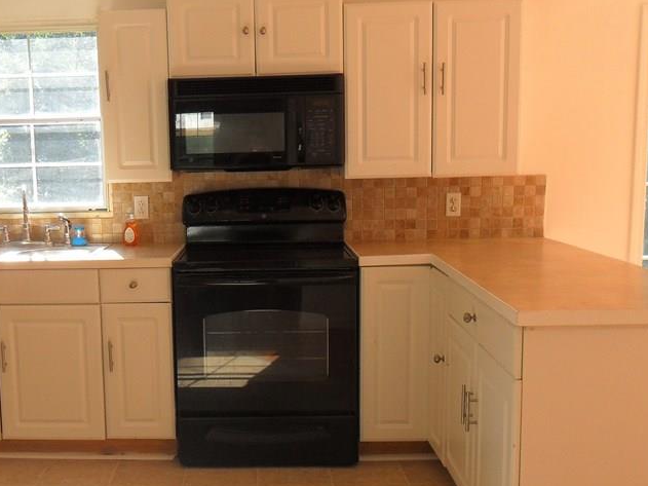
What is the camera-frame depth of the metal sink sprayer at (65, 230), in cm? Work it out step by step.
Opposite edges: (62, 214), (69, 246)
Real size across the line of sight ≈ 15.8 cm
Size in pixels = √((69 - 62)² + (246 - 214)²) = 33 px
Focal length ≈ 820 px
Distance from the camera = focal length · real size / size in pixels = 820 · 15.8 / 33 = 392.6 cm
